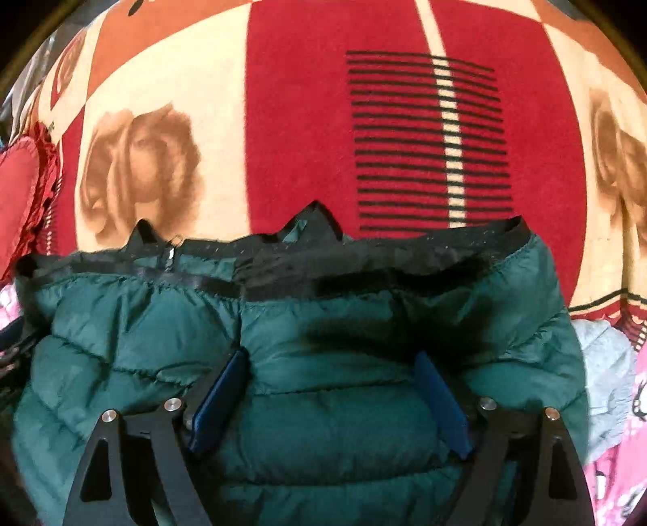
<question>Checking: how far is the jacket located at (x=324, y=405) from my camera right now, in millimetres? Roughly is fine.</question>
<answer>Close to 90 mm.</answer>
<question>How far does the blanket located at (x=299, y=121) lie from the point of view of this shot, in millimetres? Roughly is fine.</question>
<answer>About 136 mm.</answer>
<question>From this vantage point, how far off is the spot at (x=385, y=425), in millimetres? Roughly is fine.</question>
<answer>It's 79 mm away.</answer>
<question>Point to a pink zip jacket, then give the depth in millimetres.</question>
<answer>This photo doesn't show any pink zip jacket.</answer>
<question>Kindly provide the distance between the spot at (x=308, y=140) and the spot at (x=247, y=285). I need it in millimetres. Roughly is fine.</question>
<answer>Approximately 99 mm.</answer>
